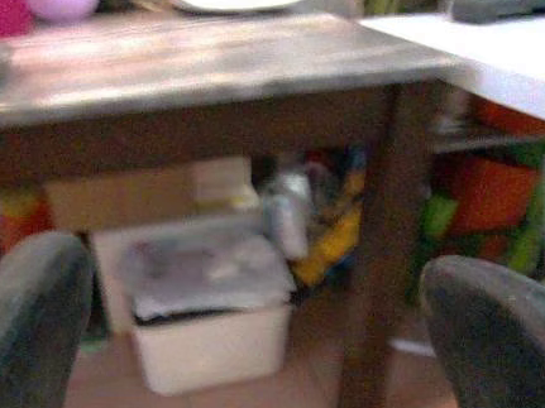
Looking at this photo, what's the depth of the point at (238,270), in centimeters? Return JSON.
=> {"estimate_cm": 96.7}
Depth of the point at (532,342) from the viewer, in centimeters? Return JSON.
=> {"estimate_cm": 7.1}
Report the depth value at the point at (267,292). Report lengths in centimeters. Return JSON.
=> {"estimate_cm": 94.2}
Using depth, how far is the point at (267,292) from the point at (238,270), in centimeters? Return JSON.
=> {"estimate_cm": 7.0}
Is the point at (287,283) more distant from the camera than 200 cm? Return JSON.
=> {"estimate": false}
What distance separates the point at (257,292) from the camera, in centimeters? Return JSON.
=> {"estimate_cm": 93.7}
Which is closest to the camera between the point at (213,262) and the point at (224,94)? Return JSON.
=> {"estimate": "point at (224,94)"}
